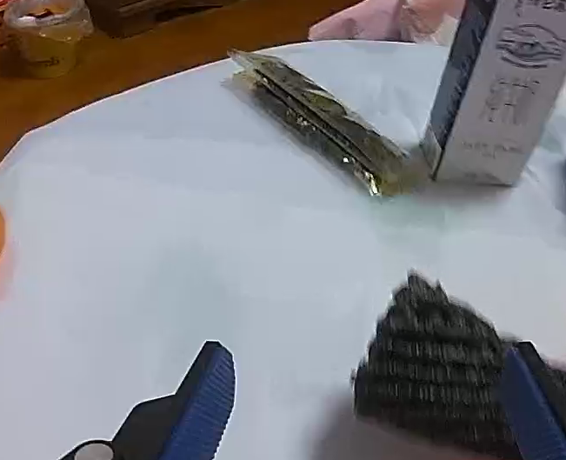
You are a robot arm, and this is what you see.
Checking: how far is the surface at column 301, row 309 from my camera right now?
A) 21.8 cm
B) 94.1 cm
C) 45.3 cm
A
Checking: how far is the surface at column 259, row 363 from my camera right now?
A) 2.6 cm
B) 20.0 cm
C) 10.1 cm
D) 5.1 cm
B
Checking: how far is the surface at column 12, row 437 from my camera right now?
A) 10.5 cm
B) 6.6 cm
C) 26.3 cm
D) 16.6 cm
D
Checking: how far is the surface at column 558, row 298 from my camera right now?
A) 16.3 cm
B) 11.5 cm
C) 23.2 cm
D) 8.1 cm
C
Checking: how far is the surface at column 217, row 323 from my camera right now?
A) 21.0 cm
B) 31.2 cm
A
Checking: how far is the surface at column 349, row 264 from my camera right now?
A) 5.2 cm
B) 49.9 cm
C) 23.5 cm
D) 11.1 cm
C
